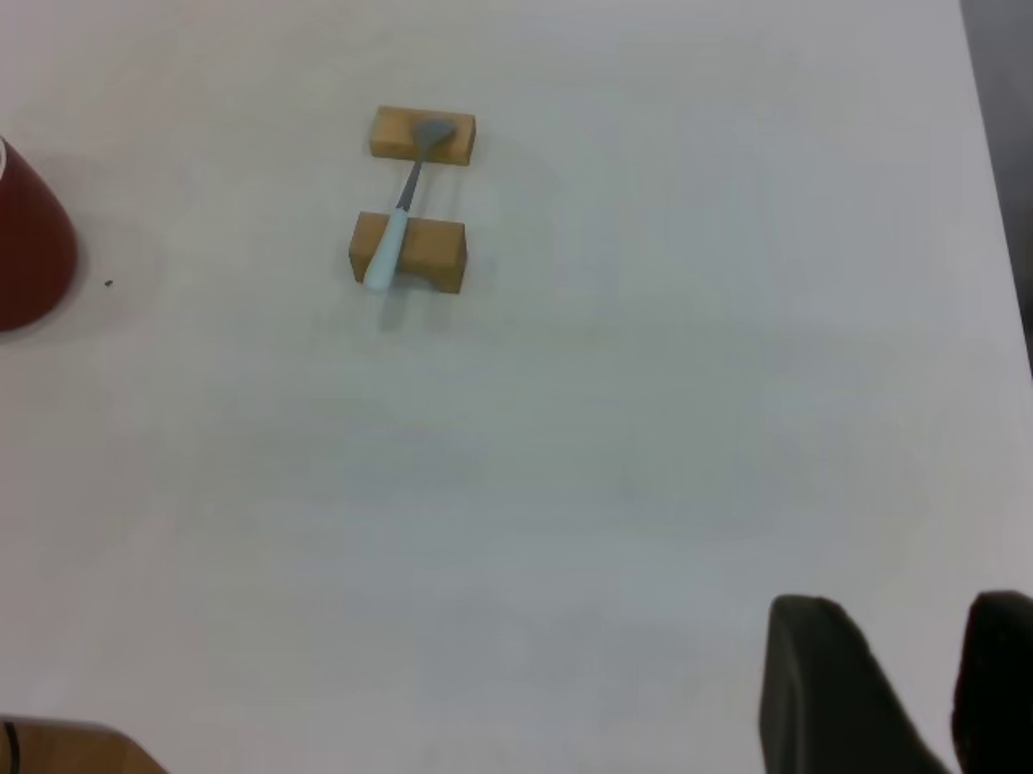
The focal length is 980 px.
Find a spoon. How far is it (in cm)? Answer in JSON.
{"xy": [431, 129], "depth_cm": 61.2}
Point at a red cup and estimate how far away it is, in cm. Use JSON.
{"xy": [37, 234], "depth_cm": 53.8}
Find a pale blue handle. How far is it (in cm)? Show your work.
Pixel: (384, 258)
Endpoints: (374, 289), (401, 208)
Span in pixels = √((401 − 374)² + (289 − 208)²) = 85 px
True span ≈ 4.9 cm
Distance = focal length × true span ÷ span in pixels = 980 × 4.9 ÷ 85 = 56.5 cm
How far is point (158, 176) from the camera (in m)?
0.615
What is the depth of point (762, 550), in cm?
49.0
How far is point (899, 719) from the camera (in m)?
0.093
